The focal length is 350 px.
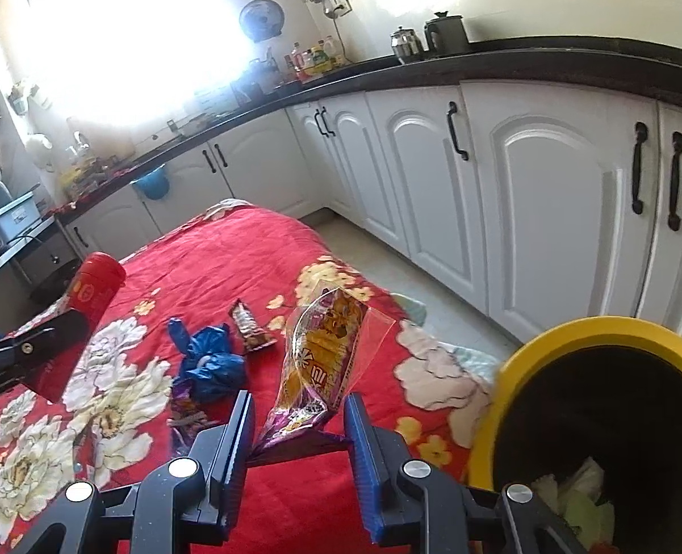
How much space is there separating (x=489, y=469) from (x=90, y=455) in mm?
331

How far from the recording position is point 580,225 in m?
0.475

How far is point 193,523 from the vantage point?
0.056 meters

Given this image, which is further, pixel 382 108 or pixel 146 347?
pixel 382 108

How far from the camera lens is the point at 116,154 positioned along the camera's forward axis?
1757 millimetres

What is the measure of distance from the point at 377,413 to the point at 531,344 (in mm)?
166

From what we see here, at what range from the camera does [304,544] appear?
154mm

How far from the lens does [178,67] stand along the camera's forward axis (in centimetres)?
172.5

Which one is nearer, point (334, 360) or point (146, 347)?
point (334, 360)

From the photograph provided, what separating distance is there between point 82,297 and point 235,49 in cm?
227.8

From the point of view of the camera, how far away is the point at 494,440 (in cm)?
22.6

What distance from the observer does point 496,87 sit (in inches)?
19.52

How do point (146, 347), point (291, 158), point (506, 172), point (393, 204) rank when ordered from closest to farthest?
1. point (146, 347)
2. point (506, 172)
3. point (393, 204)
4. point (291, 158)

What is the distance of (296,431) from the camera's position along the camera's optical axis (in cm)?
9.6

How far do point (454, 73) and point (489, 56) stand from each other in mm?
118

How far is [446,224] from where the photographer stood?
35.28 inches

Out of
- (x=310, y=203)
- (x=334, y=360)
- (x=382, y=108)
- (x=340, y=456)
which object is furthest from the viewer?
(x=310, y=203)

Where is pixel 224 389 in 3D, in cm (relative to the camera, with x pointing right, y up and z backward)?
(-9.1, -8.8, -25.3)

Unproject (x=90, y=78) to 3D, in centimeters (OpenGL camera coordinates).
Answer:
(-148.7, 132.1, -149.9)

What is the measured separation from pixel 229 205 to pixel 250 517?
64.2 cm

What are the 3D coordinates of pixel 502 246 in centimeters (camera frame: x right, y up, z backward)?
(35.5, 7.3, -70.5)

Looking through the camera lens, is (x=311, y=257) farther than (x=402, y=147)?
No

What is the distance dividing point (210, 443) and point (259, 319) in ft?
0.835
